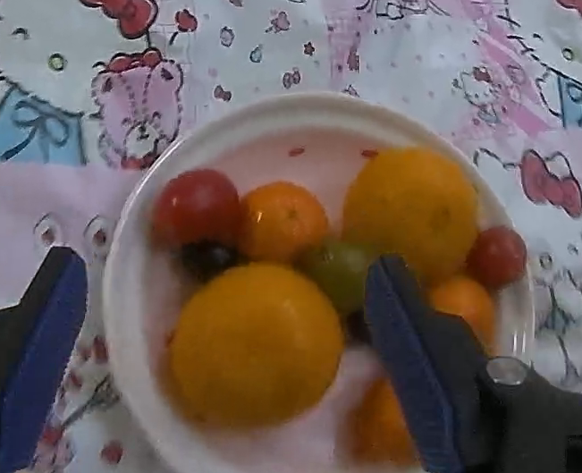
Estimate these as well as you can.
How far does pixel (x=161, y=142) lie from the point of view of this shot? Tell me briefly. The camera is 9.7 inches from pixel (x=161, y=142).
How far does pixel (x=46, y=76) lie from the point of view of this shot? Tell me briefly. The camera is 9.3 inches from pixel (x=46, y=76).
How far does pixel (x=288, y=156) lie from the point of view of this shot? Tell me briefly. The camera is 10.4 inches from pixel (x=288, y=156).
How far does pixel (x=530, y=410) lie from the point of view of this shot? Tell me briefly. The camera is 2.9 inches from pixel (x=530, y=410).
